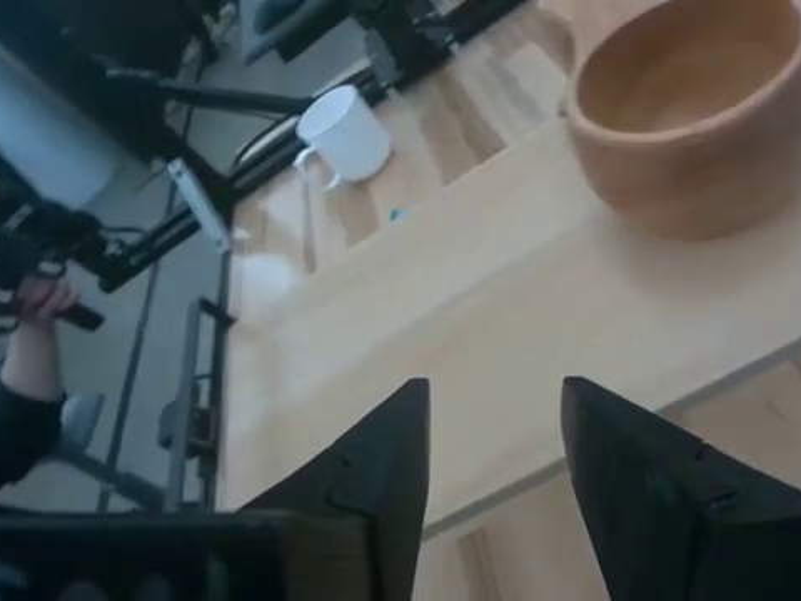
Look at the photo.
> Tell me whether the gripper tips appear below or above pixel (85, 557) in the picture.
Above
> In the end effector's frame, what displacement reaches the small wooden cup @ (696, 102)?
Right: 101 mm, up: 55 mm, forward: 158 mm
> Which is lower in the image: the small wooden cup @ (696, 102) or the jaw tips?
The jaw tips
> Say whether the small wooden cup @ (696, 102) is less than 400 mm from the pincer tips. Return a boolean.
True
